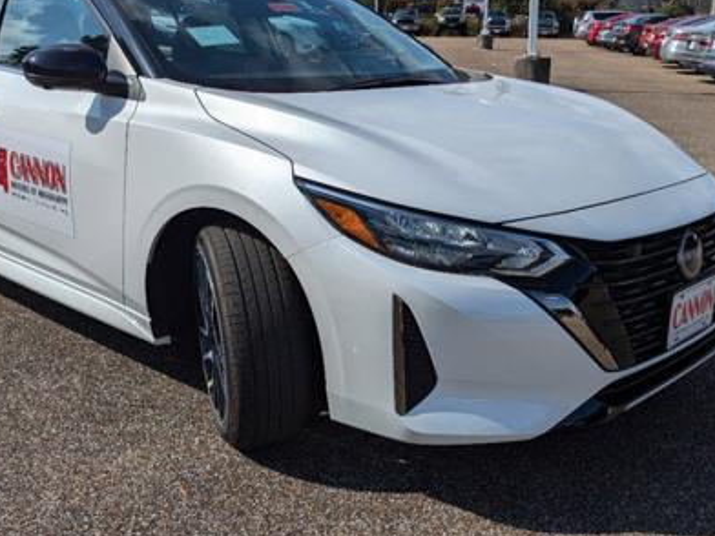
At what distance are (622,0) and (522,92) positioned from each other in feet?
228

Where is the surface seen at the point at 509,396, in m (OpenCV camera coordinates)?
(0.40, 0.34, 2.48)

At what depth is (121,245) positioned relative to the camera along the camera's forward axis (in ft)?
10.2

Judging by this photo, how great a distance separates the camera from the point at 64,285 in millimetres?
3434

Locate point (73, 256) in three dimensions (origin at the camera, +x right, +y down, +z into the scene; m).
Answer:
(-1.04, -0.04, 3.33)

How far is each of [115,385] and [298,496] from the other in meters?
1.03

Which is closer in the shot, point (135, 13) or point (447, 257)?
point (447, 257)

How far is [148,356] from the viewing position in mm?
3701

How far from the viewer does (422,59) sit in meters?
3.95

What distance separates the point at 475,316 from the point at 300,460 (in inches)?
35.5

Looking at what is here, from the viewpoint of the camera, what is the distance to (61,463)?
9.57 ft

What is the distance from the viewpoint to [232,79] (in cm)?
315

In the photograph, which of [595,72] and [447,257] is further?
[595,72]

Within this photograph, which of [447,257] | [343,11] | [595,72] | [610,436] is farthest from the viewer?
[595,72]

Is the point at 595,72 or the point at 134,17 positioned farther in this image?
the point at 595,72

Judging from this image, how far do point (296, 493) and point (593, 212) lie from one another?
120 centimetres

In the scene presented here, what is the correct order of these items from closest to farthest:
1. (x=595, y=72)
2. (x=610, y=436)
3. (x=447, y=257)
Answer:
1. (x=447, y=257)
2. (x=610, y=436)
3. (x=595, y=72)

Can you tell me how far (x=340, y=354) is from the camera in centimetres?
256

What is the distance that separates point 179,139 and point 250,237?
41cm

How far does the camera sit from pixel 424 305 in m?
2.39

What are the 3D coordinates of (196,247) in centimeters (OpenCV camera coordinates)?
(-52, -7, 293)

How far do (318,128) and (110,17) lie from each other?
1073 mm

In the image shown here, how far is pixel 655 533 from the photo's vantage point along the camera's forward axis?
2623 millimetres
